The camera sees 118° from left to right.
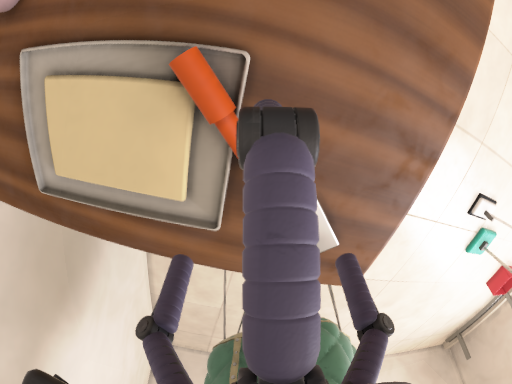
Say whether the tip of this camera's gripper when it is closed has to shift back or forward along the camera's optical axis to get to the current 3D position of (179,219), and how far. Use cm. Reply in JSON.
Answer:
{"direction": "forward", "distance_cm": 10.1}

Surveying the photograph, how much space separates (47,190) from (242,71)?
0.25m

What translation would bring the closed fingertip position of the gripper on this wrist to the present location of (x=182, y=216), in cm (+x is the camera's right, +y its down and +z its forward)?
(-7.7, 0.7, 10.4)

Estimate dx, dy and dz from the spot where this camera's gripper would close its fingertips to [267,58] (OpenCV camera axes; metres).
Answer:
(0.003, -0.113, 0.032)

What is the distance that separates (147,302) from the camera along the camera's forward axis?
1.61m

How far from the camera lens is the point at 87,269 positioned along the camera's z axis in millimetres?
662

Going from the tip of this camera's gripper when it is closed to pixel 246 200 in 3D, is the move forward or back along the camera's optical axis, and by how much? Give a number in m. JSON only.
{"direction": "back", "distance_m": 0.086}

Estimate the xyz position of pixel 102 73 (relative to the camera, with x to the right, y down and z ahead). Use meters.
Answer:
(-0.124, -0.096, 0.159)

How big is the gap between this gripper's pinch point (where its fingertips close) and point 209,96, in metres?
0.09

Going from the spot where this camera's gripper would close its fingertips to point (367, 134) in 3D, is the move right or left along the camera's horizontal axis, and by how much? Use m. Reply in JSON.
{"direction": "right", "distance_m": 0.089}

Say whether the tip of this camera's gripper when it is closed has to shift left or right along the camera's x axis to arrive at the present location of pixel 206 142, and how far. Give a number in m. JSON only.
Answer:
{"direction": "left", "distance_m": 0.045}

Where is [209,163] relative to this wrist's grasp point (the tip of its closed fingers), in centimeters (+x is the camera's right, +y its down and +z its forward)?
(-4.4, -4.1, 7.4)

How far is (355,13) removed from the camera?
139mm

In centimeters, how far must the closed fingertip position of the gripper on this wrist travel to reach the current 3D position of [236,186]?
9.5

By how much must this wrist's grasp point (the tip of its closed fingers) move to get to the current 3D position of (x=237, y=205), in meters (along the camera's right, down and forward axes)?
(-0.022, -0.005, 0.101)

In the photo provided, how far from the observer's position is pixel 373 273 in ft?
5.02

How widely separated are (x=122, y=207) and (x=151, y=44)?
157 millimetres

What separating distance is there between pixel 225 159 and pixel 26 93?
21.6 cm

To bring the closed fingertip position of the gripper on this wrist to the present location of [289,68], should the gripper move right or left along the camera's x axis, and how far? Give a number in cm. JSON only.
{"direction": "right", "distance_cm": 1.9}

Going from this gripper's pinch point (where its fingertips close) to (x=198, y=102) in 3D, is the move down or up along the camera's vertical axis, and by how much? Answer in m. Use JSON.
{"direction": "up", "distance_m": 0.075}
